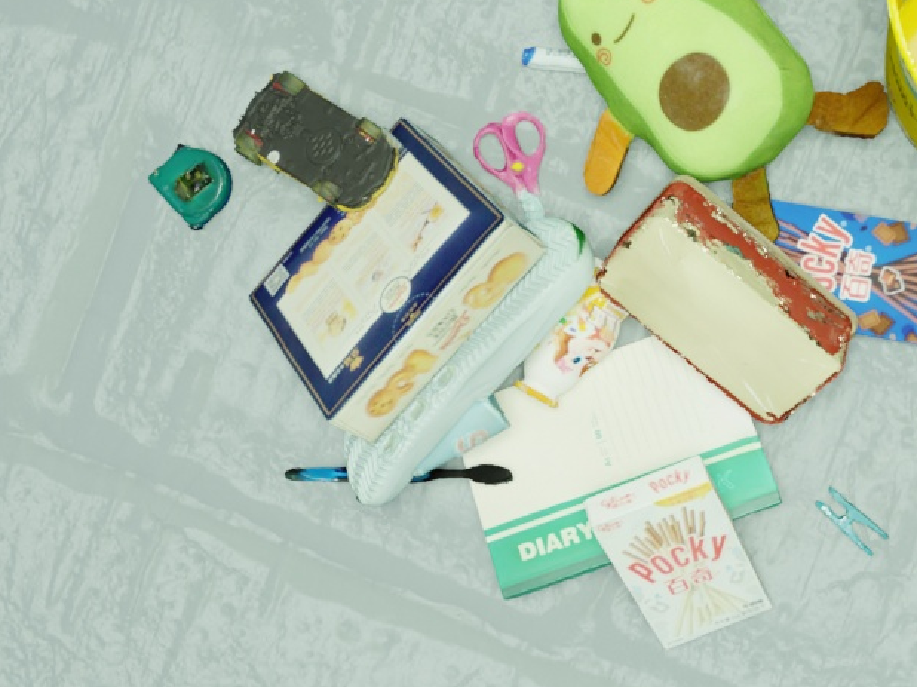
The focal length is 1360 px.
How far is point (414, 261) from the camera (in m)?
0.930
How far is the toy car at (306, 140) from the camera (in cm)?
99.4
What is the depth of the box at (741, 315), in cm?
92.4
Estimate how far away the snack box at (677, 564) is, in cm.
93.6
